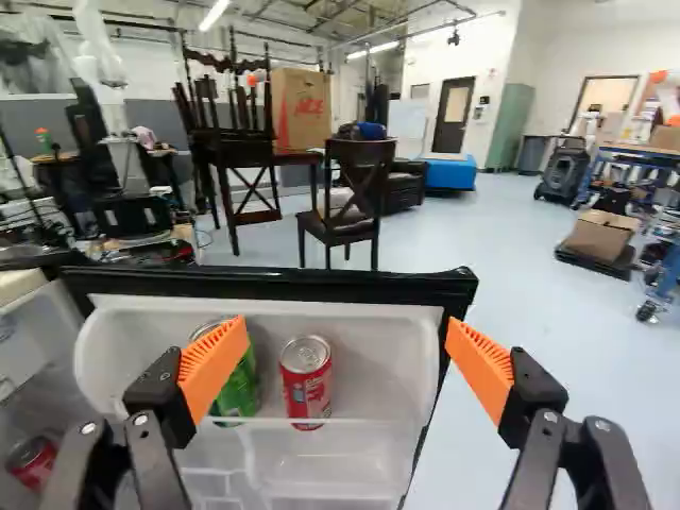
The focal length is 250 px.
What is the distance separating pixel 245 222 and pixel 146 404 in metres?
1.95

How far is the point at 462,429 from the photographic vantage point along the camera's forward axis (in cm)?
89.5

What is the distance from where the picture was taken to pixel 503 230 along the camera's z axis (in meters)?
2.74

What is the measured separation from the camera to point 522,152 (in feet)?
17.79

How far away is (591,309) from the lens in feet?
5.12

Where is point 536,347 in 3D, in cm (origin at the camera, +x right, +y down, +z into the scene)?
(93.1, 41.1, 126.3)

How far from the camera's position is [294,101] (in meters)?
2.13

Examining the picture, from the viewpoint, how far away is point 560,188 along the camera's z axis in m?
3.67

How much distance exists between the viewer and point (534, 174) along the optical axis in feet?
17.93

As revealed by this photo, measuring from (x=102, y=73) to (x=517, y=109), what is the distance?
648.1 centimetres

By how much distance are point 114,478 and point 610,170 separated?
5.34 m

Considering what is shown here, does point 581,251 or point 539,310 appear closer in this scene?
point 539,310

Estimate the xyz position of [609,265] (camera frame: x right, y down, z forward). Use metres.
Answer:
(2.092, -0.010, 2.006)

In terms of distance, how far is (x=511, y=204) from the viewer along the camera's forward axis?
12.045 feet

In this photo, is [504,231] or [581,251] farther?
[504,231]

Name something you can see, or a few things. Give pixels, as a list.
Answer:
- red can (307, 384)
- green can (241, 388)
- door bin (381, 341)

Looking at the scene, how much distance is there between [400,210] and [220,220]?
208.3 cm

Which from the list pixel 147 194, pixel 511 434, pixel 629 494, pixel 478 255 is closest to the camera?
pixel 629 494
